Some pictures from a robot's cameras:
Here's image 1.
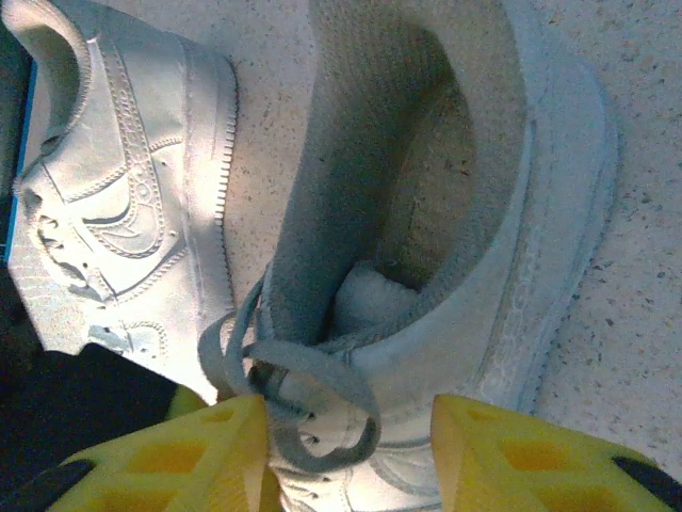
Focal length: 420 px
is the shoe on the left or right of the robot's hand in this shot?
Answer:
left
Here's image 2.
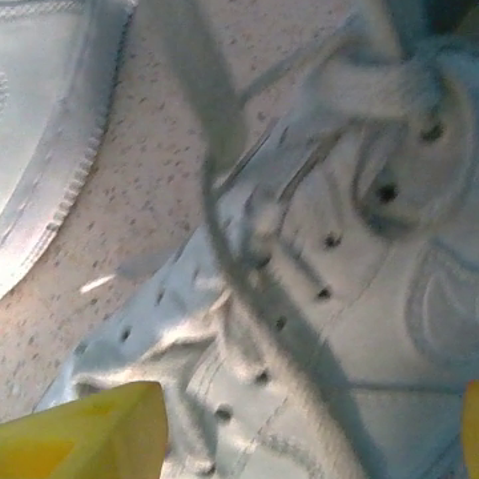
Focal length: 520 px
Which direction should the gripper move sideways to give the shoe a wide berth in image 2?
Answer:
left
